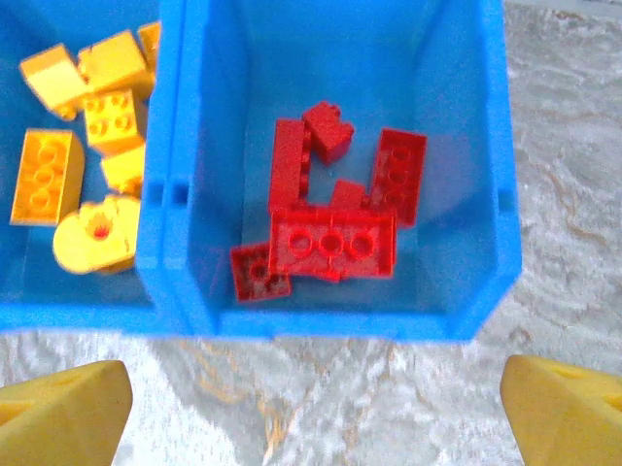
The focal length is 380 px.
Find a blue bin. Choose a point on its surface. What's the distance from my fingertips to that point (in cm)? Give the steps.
Where the fingertips would meet: at (316, 376), depth: about 9.3 cm
Blue bin: at (413, 65), depth: about 29.3 cm
Forward = object depth - fingertip depth = 29.3 - 9.3 = 20.0 cm
Right of the fingertips: about 7.7 cm
Down from the fingertips: about -16.6 cm
Straight-line distance = sqrt(forward^2 + right^2 + down^2) = sqrt(20.0^2 + 7.7^2 + (-16.6)^2) = 27.1 cm
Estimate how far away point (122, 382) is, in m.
0.092
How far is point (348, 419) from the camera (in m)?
0.254
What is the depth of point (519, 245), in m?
0.163
